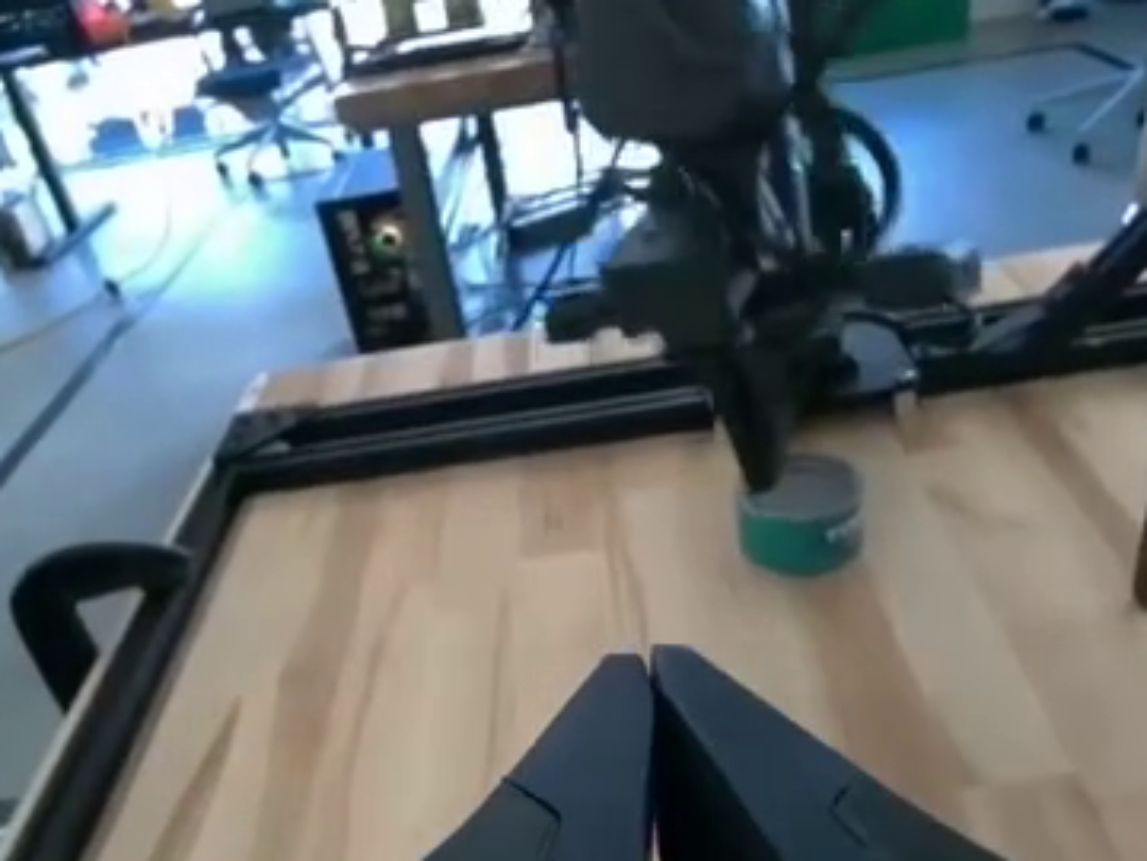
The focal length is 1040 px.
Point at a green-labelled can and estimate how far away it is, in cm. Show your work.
Pixel: (801, 518)
Edges: (740, 516), (861, 516)
Span in pixels = 861 - 740 = 121 px
Actual span ≈ 5.8 cm
Distance from the camera = focal length × actual span / span in pixels = 1040 × 5.8 / 121 = 49.9 cm
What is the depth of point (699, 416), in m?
0.638
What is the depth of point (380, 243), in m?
2.492
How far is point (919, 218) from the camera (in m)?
2.777
